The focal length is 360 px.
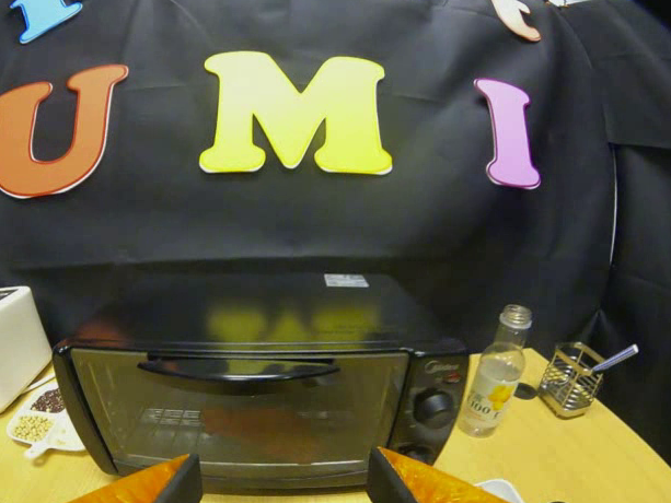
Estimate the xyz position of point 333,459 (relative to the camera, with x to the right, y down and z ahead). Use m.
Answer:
(0.004, 0.199, 0.248)

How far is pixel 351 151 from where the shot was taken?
1.985 ft

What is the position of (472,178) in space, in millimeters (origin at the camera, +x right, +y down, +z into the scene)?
(274, -173, 654)

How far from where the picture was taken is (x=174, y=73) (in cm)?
51.2

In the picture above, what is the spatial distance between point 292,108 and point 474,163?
1.195 feet

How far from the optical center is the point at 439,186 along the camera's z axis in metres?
0.646

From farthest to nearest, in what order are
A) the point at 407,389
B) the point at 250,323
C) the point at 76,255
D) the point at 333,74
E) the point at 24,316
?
the point at 333,74
the point at 76,255
the point at 24,316
the point at 250,323
the point at 407,389

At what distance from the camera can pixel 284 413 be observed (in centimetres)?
23.1

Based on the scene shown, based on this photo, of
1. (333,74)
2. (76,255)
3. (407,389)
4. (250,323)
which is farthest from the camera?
(333,74)

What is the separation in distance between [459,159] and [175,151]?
1.709 ft

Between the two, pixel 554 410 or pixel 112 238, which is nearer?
pixel 554 410

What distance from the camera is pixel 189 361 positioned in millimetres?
201

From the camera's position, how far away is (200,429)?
0.225m

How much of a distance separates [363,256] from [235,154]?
0.299 meters

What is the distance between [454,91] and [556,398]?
65.5 cm

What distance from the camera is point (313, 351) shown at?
21.9 centimetres

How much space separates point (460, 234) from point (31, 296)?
0.791 meters

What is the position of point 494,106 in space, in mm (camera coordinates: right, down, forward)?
(340, -361, 629)

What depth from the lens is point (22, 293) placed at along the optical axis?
0.385 metres

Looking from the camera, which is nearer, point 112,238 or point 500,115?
point 112,238

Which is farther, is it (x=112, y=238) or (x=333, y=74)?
(x=333, y=74)

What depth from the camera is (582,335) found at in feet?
2.637

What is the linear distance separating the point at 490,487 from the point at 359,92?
69.4cm
